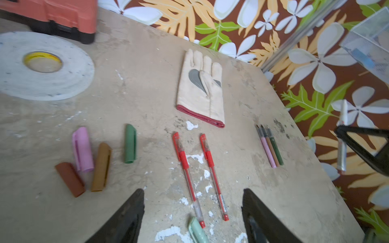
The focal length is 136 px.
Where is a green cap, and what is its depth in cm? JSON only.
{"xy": [130, 146], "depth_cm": 20.4}
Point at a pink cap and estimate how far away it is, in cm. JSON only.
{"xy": [82, 149], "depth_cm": 17.4}
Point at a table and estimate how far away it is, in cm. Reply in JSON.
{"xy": [147, 88], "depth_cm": 28.8}
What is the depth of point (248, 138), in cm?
37.2
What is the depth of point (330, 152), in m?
0.552
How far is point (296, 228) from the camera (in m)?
0.302
